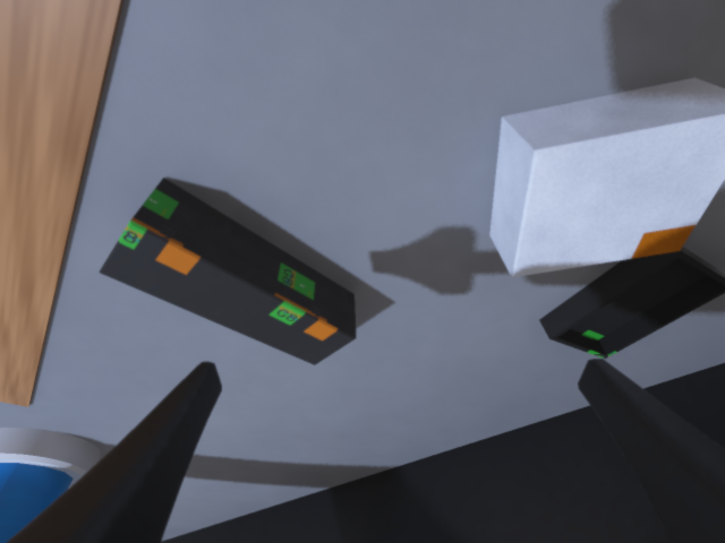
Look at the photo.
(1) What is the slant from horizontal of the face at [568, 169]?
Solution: 0°
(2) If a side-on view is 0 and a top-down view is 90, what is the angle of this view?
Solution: 46°
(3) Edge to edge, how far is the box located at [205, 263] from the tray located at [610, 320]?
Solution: 115 mm
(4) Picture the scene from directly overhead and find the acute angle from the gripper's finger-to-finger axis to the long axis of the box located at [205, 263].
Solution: 45°
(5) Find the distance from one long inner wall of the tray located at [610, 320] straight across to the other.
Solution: 46 mm
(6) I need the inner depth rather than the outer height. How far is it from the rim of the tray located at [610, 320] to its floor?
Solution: 11 mm
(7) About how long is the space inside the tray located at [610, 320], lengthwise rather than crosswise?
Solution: 68 mm
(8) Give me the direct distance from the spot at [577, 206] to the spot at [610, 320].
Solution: 131 mm
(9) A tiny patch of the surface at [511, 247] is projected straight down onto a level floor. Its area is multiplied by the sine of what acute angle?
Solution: 1°
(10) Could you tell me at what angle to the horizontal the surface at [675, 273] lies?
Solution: 0°
